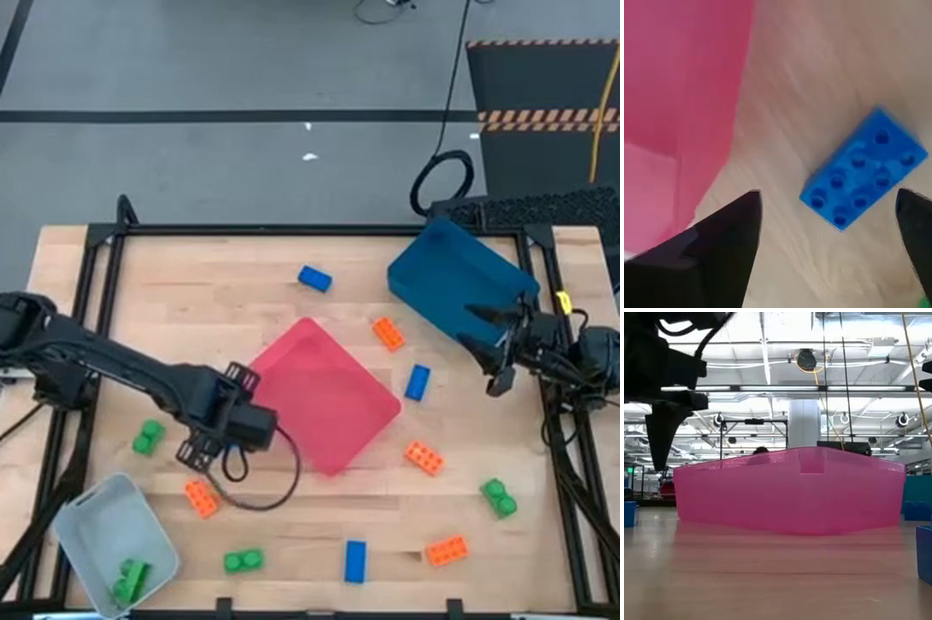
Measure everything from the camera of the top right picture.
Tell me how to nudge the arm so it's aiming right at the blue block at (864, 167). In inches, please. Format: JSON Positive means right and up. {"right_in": 0.7, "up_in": 0.1}
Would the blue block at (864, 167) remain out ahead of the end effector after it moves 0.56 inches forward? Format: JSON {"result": true}
